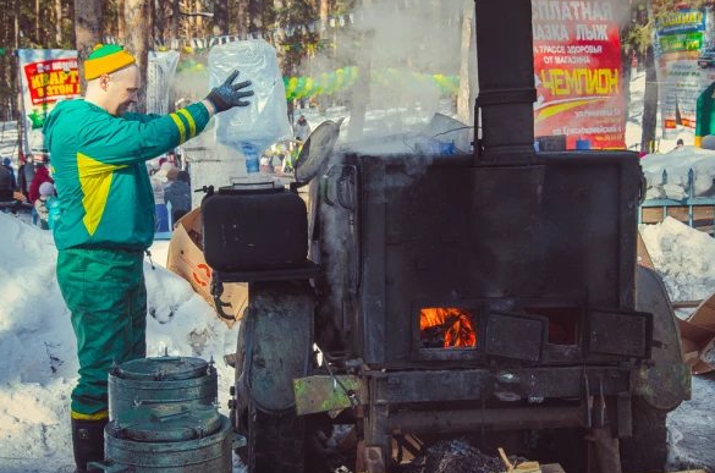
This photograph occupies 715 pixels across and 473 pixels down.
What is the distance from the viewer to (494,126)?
365 centimetres

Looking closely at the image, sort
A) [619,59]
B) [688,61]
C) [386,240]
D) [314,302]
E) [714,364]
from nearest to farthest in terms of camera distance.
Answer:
[386,240], [314,302], [714,364], [619,59], [688,61]

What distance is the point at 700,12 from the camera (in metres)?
28.6

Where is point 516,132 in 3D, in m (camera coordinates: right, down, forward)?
(0.67, -0.44, 3.63)

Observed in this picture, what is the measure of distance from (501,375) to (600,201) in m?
0.91

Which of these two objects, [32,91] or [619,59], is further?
[32,91]

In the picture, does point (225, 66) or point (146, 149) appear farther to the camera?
point (225, 66)

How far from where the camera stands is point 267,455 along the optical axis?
4.22m

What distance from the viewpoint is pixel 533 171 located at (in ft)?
11.8

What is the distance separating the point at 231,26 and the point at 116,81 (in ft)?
184

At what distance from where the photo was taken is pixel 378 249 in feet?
12.5

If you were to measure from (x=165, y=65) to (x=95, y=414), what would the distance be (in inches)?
552

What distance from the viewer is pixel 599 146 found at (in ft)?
57.2

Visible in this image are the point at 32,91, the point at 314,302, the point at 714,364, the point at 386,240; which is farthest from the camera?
the point at 32,91

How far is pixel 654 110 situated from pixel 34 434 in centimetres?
2967

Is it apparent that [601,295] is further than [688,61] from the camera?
No

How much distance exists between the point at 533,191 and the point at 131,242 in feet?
6.53

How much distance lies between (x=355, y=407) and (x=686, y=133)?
4121 centimetres

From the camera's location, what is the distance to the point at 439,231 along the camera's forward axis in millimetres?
3847

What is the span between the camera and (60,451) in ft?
17.0

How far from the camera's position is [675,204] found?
39.7 feet

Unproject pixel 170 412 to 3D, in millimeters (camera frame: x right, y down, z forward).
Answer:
(-760, 715, 3483)

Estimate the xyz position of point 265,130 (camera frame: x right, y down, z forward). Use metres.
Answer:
(-1.49, -1.73, 14.01)
